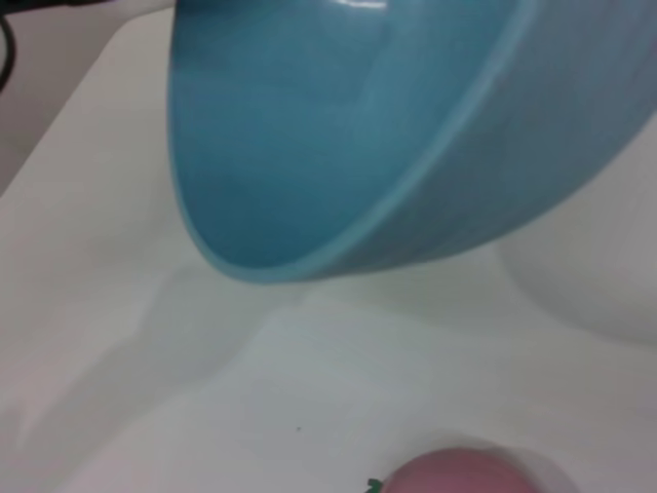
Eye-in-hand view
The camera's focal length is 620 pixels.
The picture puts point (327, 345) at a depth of 0.291 m.
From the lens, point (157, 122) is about 0.516 m away.
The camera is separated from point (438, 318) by 0.265 m.
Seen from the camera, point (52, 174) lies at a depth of 0.583 m.
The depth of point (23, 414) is 0.406 m.
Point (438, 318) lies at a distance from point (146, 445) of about 0.170 m.
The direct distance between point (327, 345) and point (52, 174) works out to 0.407 m.
